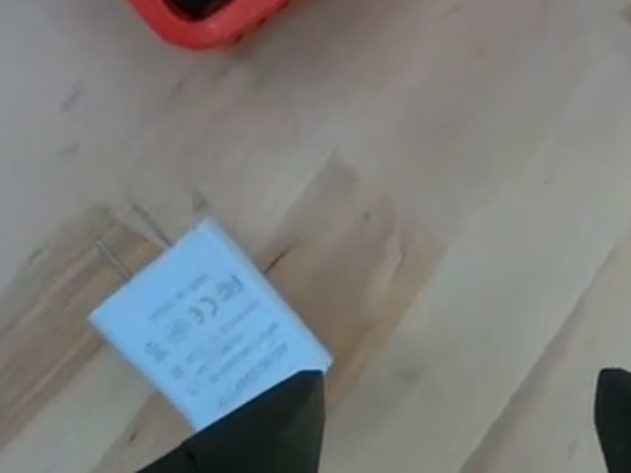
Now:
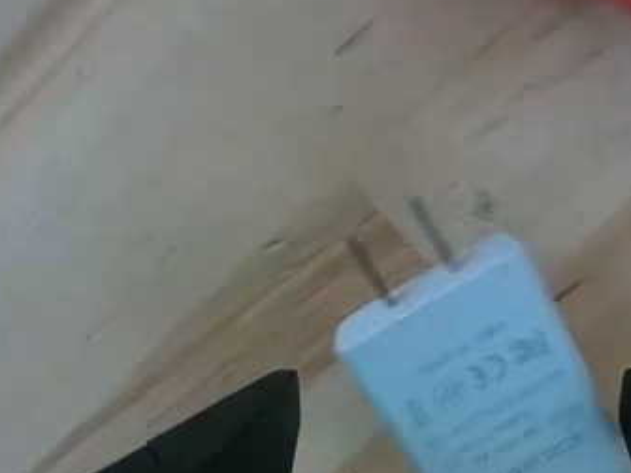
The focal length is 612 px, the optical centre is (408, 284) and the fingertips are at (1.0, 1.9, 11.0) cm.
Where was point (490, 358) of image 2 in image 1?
[203, 300]
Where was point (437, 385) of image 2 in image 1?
[166, 326]
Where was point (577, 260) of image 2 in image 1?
[280, 235]
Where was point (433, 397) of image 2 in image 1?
[165, 336]
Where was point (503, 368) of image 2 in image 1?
[215, 306]
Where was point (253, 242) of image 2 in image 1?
[20, 257]
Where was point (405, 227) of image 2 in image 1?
[141, 228]
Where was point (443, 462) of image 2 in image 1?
[184, 386]
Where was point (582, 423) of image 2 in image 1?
[284, 335]
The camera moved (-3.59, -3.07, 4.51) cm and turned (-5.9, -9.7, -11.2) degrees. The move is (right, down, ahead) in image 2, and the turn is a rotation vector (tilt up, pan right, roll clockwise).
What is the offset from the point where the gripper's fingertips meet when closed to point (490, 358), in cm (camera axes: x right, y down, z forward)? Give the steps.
Same point in image 1: (203, 300)
Lens distortion: small
Without the rotation = (203, 300) rotated by (5.9, 9.7, 11.2) degrees = (318, 209)
Shift in x = 318 − 490 = -172 px
Pixels from centre = 318 − 408 = -90 px
Depth = (focal length × move right − pixels from centre × move ahead) ÷ shift = (612 × (-3.59) − (-90) × 4.51) ÷ (-172) = (-2197.08 − (-405.9)) ÷ (-172) = -1791.18 ÷ (-172) = 10.4 cm
Right of the camera = (x − centre x) × depth ÷ focal length = (490 − 408) × 10.4 ÷ 612 = 1.4 cm
Down from the camera = (y − centre y) × depth ÷ focal length = (358 − 284) × 10.4 ÷ 612 = 1.3 cm
Offset = (right, down, depth) − fingertips = (1.4, 1.3, 10.4) − (1.0, 1.9, 11.0) = (0.4, -0.6, -0.6) cm
Between the fingers? yes
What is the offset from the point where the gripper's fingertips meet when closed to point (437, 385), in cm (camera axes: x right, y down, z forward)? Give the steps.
Same point in image 1: (166, 326)
Lens distortion: small
Without the rotation = (166, 326) rotated by (5.9, 9.7, 11.2) degrees = (281, 227)
Shift in y = 227 − 385 = -158 px
Pixels from centre = 227 − 284 = -57 px
Depth = (focal length × move down − pixels from centre × move ahead) ÷ shift = (612 × (-3.07) − (-57) × 4.51) ÷ (-158) = (-1878.84 − (-257.07)) ÷ (-158) = -1621.77 ÷ (-158) = 10.3 cm
Right of the camera = (x − centre x) × depth ÷ focal length = (437 − 408) × 10.3 ÷ 612 = 0.5 cm
Down from the camera = (y − centre y) × depth ÷ focal length = (385 − 284) × 10.3 ÷ 612 = 1.7 cm
Offset = (right, down, depth) − fingertips = (0.5, 1.7, 10.3) − (1.0, 1.9, 11.0) = (-0.5, -0.2, -0.7) cm
Between the fingers? yes
